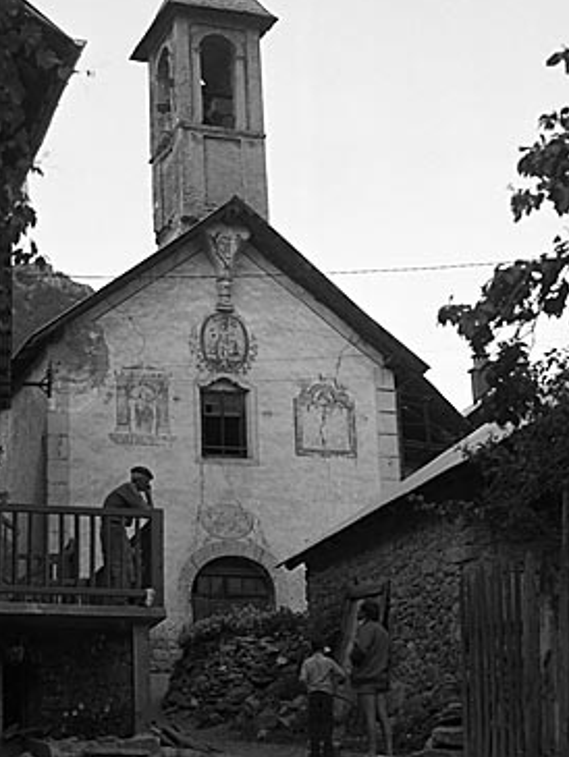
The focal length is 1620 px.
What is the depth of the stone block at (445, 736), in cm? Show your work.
Edges: (427, 742), (463, 741)
Physical size ≈ 27.2 cm
Size in the image = √((463 − 427)² + (742 − 741)²) = 36 px
Distance from the camera = focal length × physical size / size in the image = 1620 × 27.2 / 36 = 1224.0 cm
